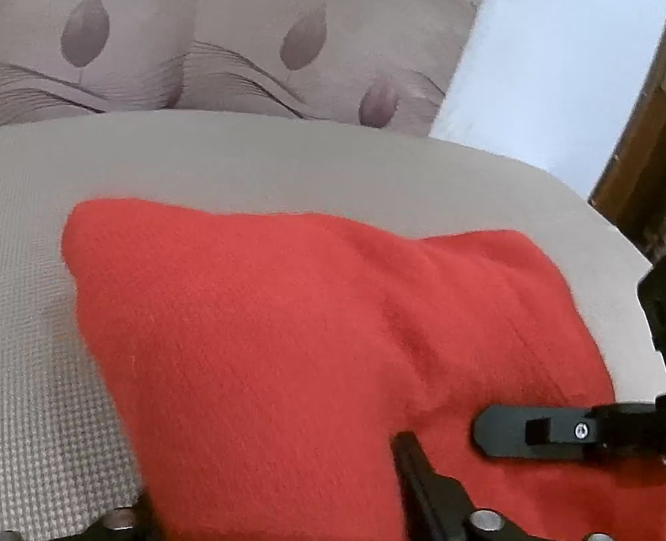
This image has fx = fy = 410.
In three-dimensional space, how far apart are pixel 141,373 and pixel 279,23? 40.6 centimetres
From the camera, how far is pixel 279,23? 37.7 centimetres
Give me the direct distance from pixel 500,33 to pixel 48,468. 67.4 centimetres
How far from pixel 486,211 is pixel 64,373? 39.5 centimetres
what depth is pixel 48,468 at 10.7 centimetres
Which is closer to the camera if you compare pixel 141,373 and pixel 500,33? Pixel 141,373
distance from camera to pixel 64,373? 14.0 centimetres
